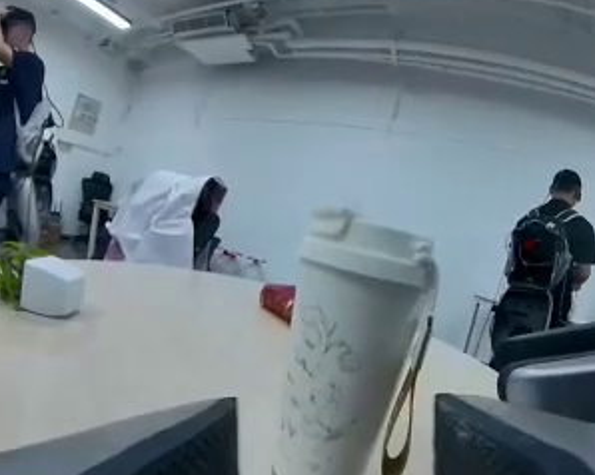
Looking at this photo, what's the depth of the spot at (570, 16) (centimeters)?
189.9 centimeters.
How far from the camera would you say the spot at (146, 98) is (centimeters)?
461.7 centimeters.
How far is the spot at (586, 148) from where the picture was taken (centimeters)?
222.1 centimeters.
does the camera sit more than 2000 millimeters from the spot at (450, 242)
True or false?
True.
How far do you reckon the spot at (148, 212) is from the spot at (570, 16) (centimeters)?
389.8 centimeters.
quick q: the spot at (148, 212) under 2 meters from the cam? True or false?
True.
